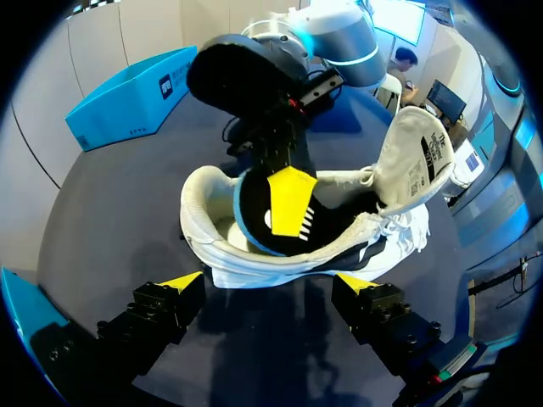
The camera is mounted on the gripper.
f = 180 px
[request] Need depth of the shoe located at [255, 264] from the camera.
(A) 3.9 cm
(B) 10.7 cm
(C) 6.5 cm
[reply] (B)
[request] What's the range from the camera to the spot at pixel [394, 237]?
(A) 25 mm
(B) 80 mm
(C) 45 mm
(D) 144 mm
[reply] (D)
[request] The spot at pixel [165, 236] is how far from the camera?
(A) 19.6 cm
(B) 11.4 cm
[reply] (A)
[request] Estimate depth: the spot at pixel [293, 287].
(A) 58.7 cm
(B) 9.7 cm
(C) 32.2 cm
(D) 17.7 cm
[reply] (D)
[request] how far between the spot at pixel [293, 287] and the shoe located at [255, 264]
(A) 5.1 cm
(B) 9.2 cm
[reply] (B)
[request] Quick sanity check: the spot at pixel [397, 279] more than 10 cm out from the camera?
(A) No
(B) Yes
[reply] (B)
